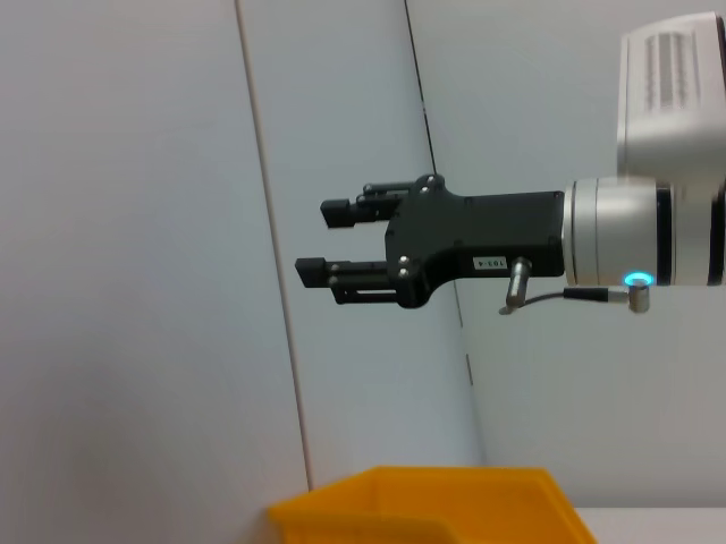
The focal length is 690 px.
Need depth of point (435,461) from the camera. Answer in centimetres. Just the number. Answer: 83.2
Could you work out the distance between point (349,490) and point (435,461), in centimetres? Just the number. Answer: 22.6
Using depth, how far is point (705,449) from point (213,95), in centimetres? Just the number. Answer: 66.9
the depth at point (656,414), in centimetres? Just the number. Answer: 83.6
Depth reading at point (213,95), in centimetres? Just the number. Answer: 62.3
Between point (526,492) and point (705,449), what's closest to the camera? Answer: point (526,492)
